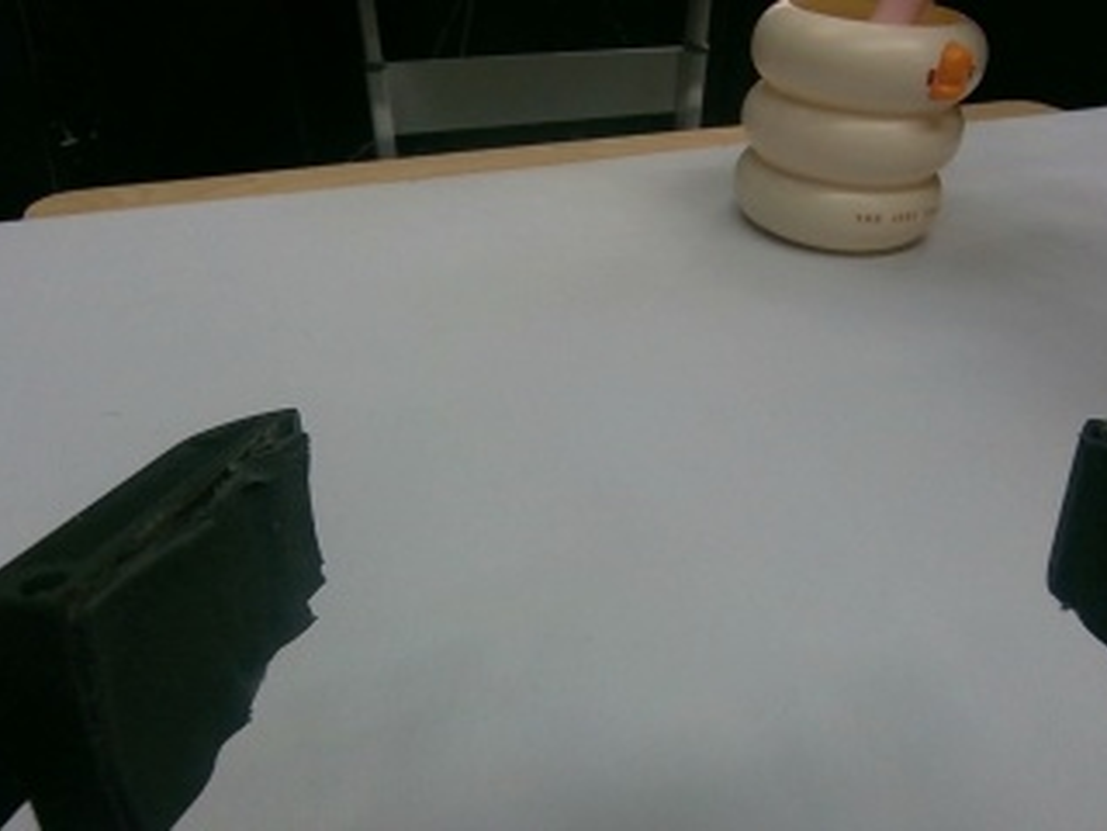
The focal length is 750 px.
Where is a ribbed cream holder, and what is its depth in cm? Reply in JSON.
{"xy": [852, 119], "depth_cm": 32.2}
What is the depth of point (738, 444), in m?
0.242
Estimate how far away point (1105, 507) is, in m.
0.082
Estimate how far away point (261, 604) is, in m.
0.075
